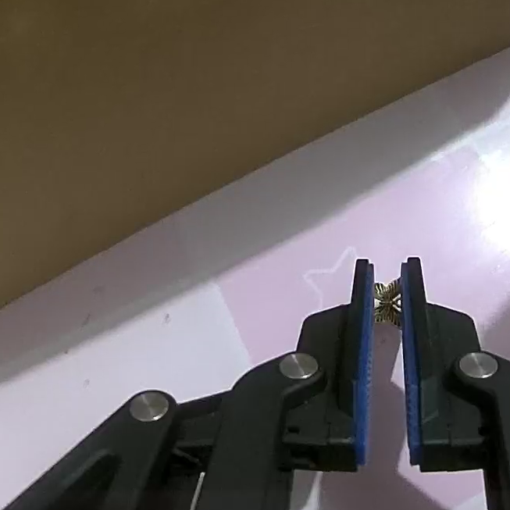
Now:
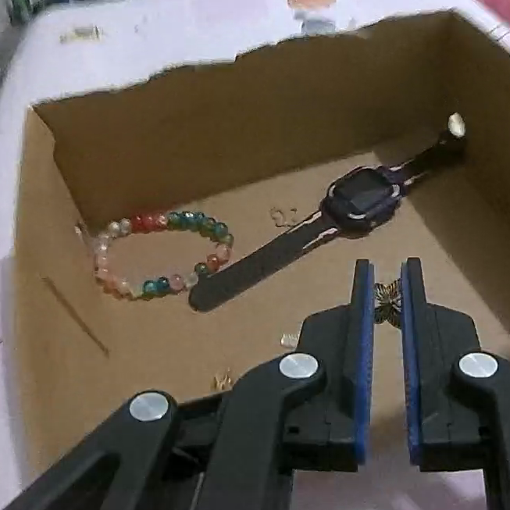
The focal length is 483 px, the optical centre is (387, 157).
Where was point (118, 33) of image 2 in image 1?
out of view
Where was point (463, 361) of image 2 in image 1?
on the gripper
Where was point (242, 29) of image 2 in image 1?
out of view
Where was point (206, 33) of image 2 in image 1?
out of view
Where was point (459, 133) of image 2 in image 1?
out of view
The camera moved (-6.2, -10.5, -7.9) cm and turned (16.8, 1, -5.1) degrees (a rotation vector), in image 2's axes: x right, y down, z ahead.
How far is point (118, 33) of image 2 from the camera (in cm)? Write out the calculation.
Match in image 1: out of view, so can't triangulate
Depth ≈ 49.5 cm
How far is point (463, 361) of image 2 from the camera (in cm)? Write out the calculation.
Match in image 1: it moves with the camera, so can't triangulate
Depth ≈ 7.8 cm
